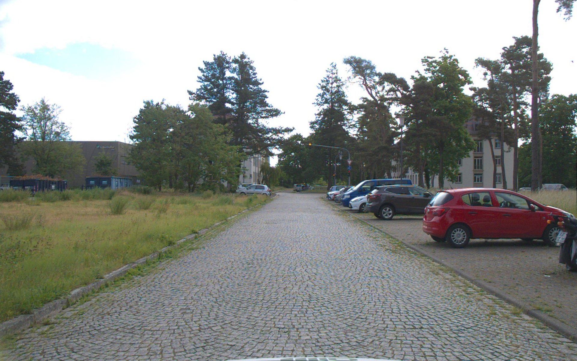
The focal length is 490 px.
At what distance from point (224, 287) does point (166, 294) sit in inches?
35.7

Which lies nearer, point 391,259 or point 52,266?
point 52,266

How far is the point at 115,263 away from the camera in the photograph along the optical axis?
9113mm

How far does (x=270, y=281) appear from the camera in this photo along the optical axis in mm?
7851

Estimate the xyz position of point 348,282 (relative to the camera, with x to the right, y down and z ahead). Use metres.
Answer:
(0.89, 1.59, 7.75)

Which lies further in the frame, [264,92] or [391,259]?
[264,92]

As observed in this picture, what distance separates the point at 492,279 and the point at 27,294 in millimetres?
7225

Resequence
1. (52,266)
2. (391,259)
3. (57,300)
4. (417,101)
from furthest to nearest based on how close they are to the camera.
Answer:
(417,101) → (391,259) → (52,266) → (57,300)

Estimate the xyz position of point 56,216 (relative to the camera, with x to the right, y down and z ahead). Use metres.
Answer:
(-11.26, 1.78, 23.10)

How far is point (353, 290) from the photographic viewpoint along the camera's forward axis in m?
7.21

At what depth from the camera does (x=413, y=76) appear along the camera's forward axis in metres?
68.3

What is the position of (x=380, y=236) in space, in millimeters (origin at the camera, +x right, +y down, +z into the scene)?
(2848, 1825, 15804)

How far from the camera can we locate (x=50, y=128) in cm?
7817

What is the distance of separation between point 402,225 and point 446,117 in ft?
157

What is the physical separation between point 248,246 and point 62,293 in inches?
253

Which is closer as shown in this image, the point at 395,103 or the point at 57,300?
the point at 57,300

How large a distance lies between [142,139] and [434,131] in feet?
105

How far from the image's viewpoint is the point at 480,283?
8.08 metres

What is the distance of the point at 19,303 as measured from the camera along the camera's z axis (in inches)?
232

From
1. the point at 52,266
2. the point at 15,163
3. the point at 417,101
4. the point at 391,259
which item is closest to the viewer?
the point at 52,266

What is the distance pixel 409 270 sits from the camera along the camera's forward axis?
9.07 m

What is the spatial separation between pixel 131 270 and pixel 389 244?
7.35m

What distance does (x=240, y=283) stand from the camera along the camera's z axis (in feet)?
25.6
